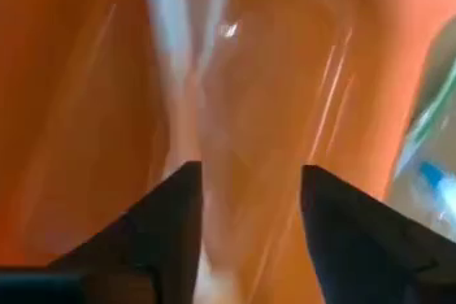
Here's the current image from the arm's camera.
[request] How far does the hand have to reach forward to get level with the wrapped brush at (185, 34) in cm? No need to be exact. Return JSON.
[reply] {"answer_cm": 6}
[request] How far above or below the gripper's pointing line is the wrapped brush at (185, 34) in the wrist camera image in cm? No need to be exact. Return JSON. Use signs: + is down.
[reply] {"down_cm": -3}
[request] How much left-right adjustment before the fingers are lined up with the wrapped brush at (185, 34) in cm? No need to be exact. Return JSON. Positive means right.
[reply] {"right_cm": -2}
